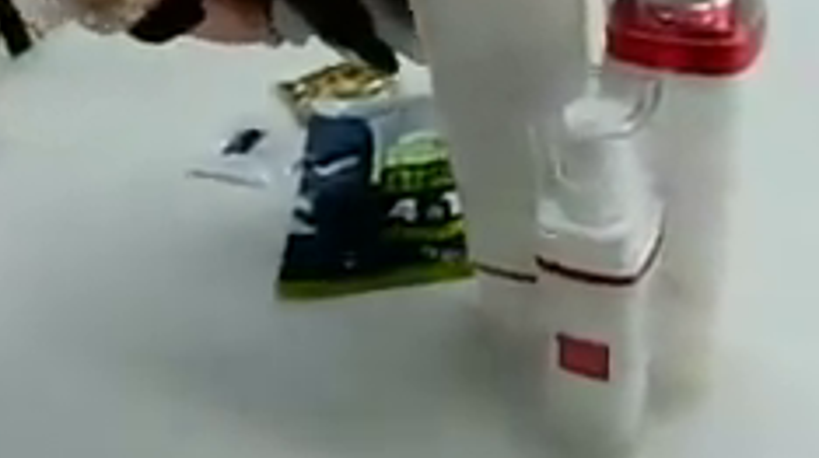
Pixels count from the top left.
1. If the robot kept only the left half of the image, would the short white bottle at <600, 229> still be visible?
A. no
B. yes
A
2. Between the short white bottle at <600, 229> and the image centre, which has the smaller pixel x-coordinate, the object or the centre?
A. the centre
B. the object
A
